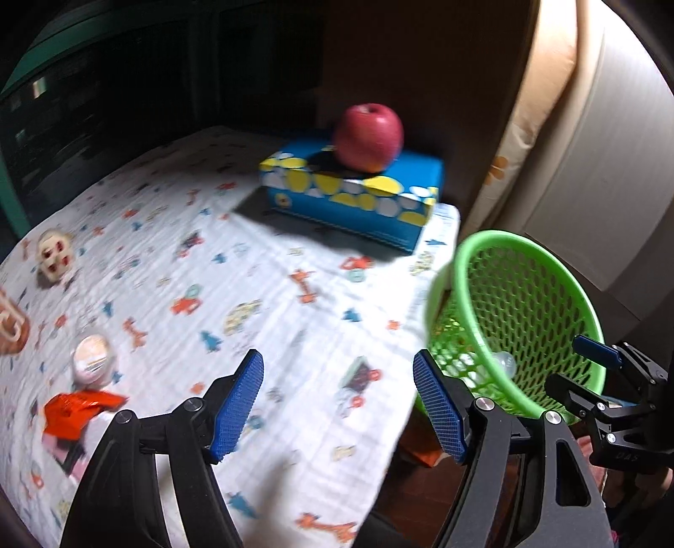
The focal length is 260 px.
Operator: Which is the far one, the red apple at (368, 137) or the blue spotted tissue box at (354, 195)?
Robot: the blue spotted tissue box
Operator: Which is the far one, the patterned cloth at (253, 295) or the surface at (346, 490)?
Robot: the patterned cloth at (253, 295)
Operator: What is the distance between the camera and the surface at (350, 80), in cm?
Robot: approx. 31.9cm
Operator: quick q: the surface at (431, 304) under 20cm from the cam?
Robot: no
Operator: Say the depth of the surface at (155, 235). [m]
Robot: approx. 0.328m
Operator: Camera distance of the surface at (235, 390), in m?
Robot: approx. 0.084m
